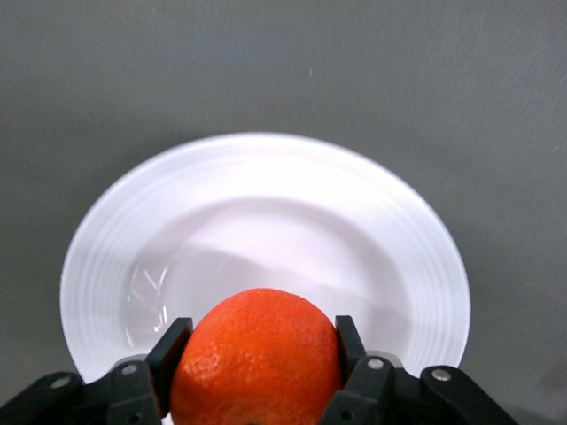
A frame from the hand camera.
At which pixel can you see a white plate, and how far away, in cm? -> (267,229), 18.8cm
depth check: the orange beyond the spot at pixel (354,243)? Reply YES or NO. -> NO
